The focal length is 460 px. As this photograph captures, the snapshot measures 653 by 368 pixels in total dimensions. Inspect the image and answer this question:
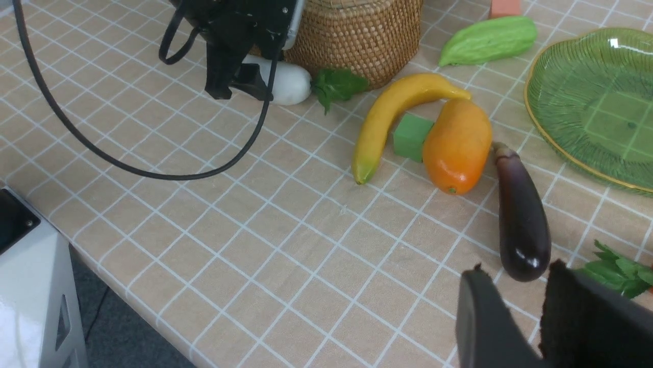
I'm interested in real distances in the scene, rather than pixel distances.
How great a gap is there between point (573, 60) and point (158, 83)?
53.4 centimetres

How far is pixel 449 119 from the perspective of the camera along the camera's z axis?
0.477 metres

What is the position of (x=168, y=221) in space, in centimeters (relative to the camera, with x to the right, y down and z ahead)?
(-18.2, 3.2, 50.2)

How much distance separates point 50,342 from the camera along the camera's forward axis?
1.662ft

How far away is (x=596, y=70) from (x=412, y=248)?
331 mm

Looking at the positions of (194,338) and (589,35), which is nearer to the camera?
(194,338)

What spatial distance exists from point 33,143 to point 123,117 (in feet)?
0.381

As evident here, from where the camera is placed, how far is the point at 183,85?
24.81 inches

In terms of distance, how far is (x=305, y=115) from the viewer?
0.574 metres

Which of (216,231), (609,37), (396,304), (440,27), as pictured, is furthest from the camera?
(440,27)

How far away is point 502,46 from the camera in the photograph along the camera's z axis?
0.581 metres

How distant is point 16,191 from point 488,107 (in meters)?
0.570

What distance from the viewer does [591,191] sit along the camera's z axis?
47.8 cm

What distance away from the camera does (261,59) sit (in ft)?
1.789

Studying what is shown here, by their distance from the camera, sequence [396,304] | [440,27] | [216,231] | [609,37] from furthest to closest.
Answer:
[440,27] → [609,37] → [216,231] → [396,304]

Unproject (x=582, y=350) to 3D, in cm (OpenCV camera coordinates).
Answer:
(5.5, 3.5, 10.3)

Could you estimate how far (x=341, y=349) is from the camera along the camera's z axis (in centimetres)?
40.5

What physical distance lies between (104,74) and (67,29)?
0.513 feet

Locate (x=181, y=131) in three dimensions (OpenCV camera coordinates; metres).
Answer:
(-0.194, -0.076, 0.580)

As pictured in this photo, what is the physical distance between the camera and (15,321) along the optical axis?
49.1 centimetres

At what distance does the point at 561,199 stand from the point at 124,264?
0.453 metres

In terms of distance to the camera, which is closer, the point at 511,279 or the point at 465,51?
the point at 511,279
